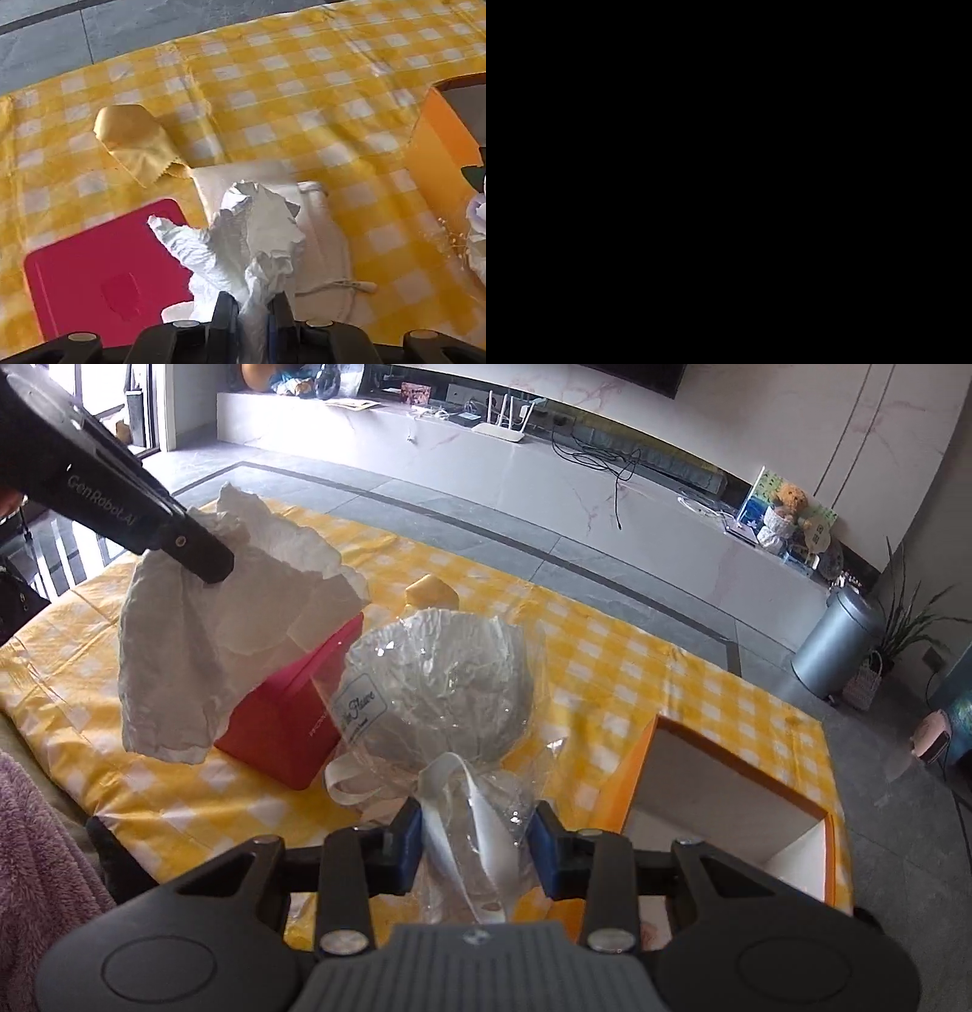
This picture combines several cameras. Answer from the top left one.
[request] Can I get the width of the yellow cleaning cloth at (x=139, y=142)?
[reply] Roughly 5.9 cm
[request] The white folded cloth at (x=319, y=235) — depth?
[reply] Roughly 42.5 cm
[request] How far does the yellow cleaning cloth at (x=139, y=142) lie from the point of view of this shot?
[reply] Roughly 48.6 cm
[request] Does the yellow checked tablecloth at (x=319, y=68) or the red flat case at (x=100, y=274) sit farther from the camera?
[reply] The yellow checked tablecloth
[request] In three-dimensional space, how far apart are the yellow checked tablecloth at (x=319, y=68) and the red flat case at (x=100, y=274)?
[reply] Roughly 40.1 cm
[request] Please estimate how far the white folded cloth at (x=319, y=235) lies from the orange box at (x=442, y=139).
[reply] Roughly 14.3 cm
